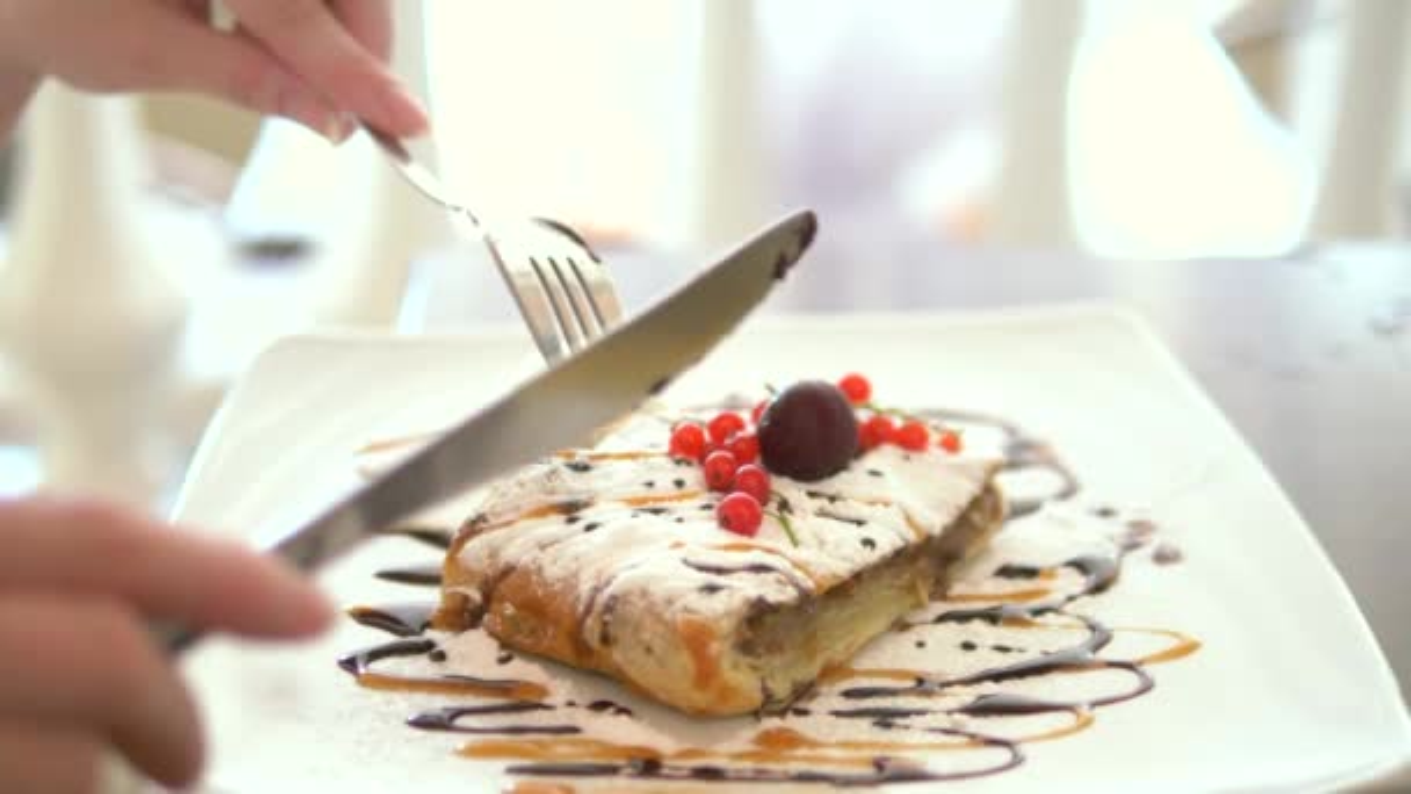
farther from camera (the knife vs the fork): The fork
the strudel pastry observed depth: 493 mm
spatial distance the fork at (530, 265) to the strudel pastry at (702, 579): 107 mm
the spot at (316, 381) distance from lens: 633 mm
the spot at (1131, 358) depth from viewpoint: 656 mm
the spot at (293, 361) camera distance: 638 mm
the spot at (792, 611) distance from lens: 496 mm
